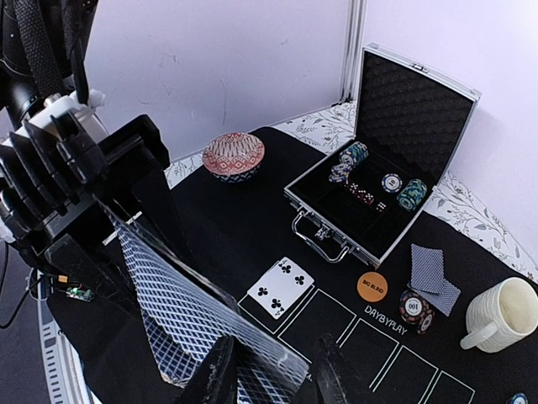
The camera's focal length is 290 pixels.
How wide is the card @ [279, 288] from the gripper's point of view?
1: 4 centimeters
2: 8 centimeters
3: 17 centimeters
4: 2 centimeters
2: 8 centimeters
